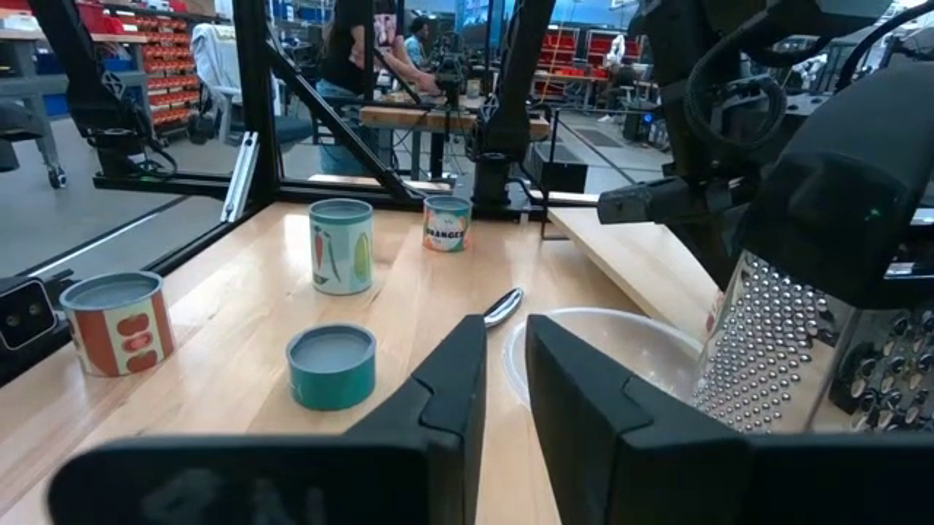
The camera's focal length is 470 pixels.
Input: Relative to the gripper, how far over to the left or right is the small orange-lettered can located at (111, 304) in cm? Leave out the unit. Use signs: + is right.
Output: -27.9
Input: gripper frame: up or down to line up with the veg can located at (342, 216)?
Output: down
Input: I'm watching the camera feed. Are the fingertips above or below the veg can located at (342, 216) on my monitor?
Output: below
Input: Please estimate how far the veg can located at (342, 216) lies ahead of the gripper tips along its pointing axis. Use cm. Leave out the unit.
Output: 36.0
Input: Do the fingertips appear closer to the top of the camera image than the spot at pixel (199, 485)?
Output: yes
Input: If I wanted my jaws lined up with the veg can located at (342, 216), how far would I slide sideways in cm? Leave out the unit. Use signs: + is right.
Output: -13.3
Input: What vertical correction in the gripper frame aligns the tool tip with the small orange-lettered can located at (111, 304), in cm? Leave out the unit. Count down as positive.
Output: 10.0
